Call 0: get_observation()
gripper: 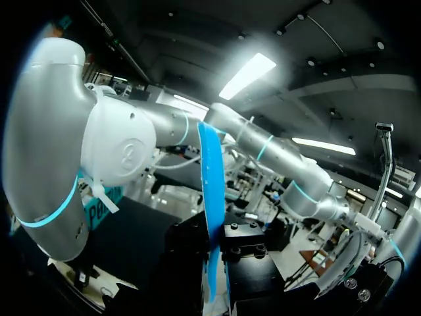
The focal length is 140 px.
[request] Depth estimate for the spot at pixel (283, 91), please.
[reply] It's 242 centimetres away.
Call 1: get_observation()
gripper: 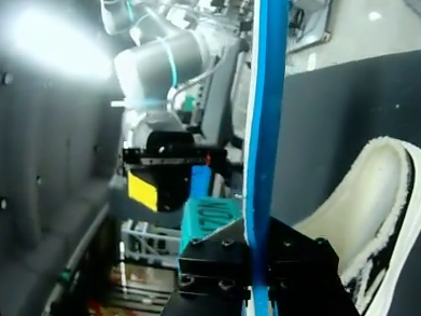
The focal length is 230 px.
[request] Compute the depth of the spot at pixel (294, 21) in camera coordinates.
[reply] That's 181 centimetres.
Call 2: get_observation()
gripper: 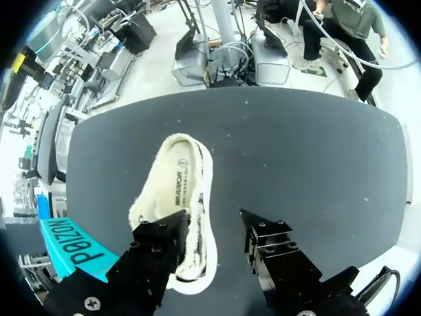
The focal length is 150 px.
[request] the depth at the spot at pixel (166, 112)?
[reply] I'd say 27 centimetres.
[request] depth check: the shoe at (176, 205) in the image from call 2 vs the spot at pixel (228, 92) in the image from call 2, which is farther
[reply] The more distant is the spot at pixel (228, 92) in the image from call 2.
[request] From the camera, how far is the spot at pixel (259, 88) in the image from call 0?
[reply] Depth: 300 centimetres.
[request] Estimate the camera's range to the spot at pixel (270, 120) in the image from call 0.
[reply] The depth is 453 centimetres.
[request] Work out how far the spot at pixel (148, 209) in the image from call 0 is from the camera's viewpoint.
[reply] 71 centimetres from the camera.
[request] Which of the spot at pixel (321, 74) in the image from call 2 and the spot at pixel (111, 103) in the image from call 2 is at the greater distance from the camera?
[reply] The spot at pixel (111, 103) in the image from call 2 is further.
